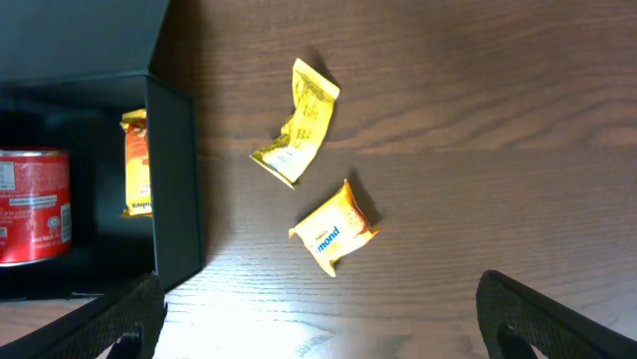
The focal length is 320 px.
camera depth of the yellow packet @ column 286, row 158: 12 inches.
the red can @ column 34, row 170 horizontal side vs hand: Left.
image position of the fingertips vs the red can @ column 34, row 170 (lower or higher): Lower.
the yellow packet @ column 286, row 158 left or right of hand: Left.
